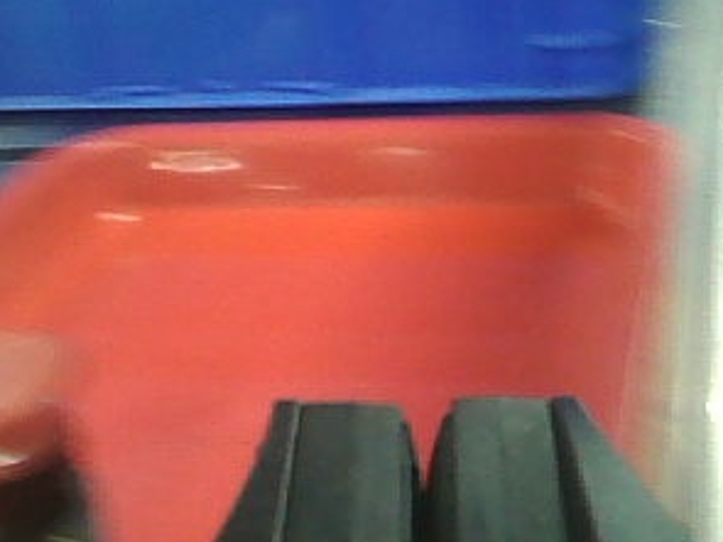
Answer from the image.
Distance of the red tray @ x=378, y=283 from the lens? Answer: approx. 41.6 centimeters
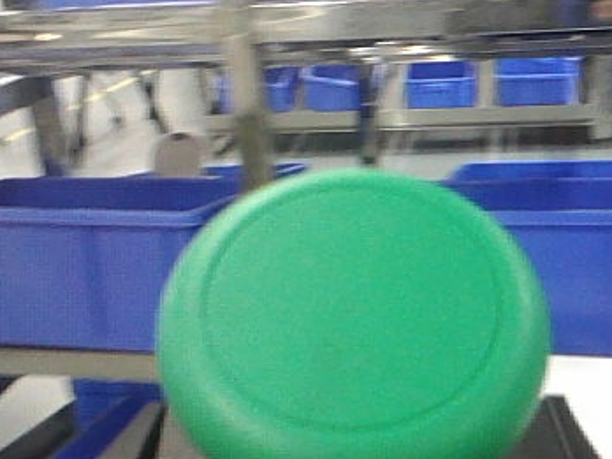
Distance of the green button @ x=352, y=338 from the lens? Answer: approx. 8.0 centimeters
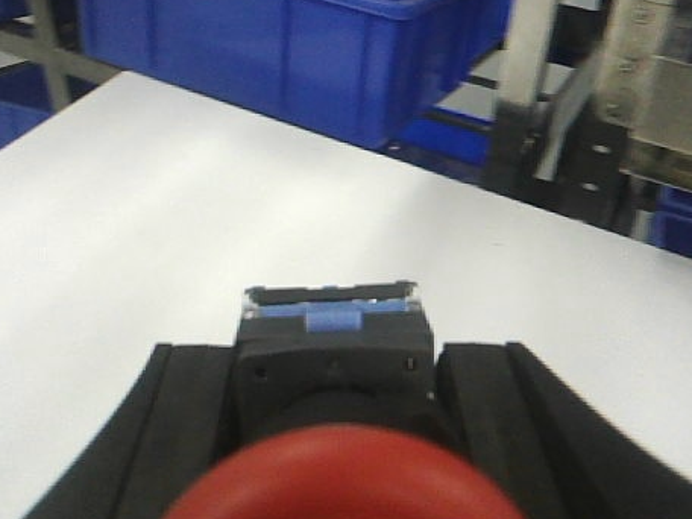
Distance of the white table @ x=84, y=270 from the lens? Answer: approx. 61.8 centimeters
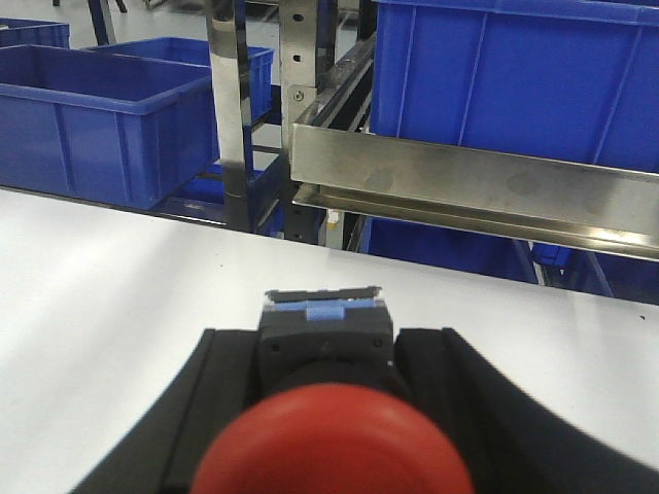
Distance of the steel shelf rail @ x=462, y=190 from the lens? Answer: approx. 55.6 centimeters
